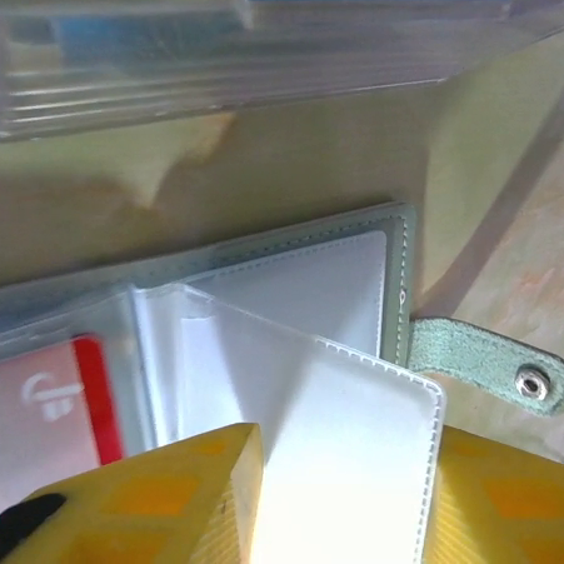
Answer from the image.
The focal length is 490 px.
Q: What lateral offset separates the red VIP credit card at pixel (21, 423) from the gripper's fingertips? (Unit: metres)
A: 0.055 m left
